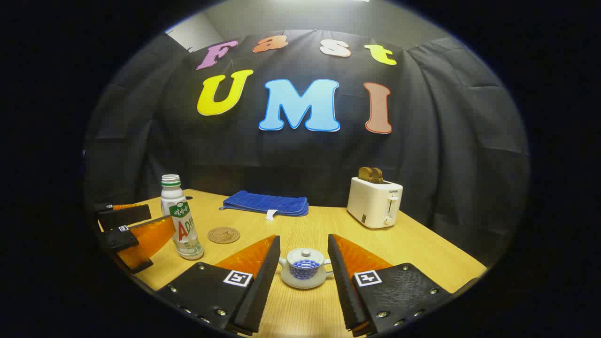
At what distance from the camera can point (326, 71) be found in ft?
1.96

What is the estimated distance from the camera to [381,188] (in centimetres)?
39.1

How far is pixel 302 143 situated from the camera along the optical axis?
2.077ft

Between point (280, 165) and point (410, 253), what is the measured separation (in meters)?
0.60

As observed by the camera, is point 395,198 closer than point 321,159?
Yes

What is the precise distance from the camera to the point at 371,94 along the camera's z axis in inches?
23.53

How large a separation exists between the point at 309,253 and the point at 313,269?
0.03 m

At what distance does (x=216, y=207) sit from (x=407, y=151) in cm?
91.5

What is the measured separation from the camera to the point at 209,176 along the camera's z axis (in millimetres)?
666

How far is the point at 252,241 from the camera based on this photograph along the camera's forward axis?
0.32 metres

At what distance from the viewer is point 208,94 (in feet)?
1.95

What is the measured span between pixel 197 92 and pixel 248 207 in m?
0.80

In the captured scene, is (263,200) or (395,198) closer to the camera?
(395,198)

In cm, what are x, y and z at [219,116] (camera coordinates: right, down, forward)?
(-41.8, -32.5, 61.9)

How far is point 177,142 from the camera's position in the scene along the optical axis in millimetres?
618

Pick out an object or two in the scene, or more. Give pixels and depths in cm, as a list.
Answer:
- bottle (181, 220): 17.5 cm
- folded blue cloth (265, 203): 57.8 cm
- white toaster (374, 201): 40.2 cm
- small white-and-blue teapot (305, 268): 16.6 cm
- coaster (224, 234): 32.2 cm

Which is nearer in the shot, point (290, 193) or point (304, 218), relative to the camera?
point (304, 218)

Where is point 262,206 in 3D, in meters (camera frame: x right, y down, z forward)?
(-0.153, 0.144, 0.547)
